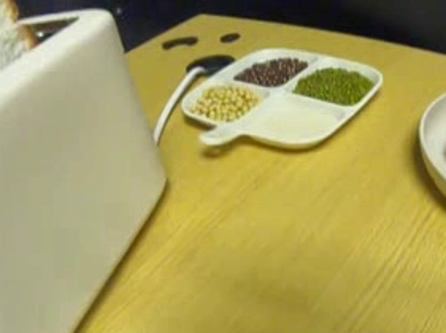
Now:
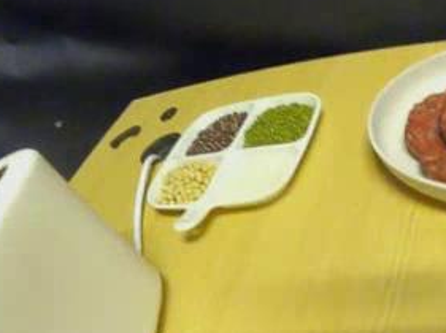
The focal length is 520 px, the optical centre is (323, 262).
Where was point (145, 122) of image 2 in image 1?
[203, 37]
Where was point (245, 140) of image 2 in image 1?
[296, 87]
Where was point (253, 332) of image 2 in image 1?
[236, 262]
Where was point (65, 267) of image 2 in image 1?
[88, 135]
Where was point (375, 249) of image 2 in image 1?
[381, 231]
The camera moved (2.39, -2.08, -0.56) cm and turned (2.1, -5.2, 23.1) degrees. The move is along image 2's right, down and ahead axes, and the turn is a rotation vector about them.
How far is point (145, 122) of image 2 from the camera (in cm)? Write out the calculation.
In image 1: (203, 37)
Lens distortion: too large to triangulate
Depth ~ 61.5 cm
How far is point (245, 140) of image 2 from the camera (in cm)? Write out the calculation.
In image 1: (296, 87)
Lens distortion: too large to triangulate
Depth ~ 46.2 cm
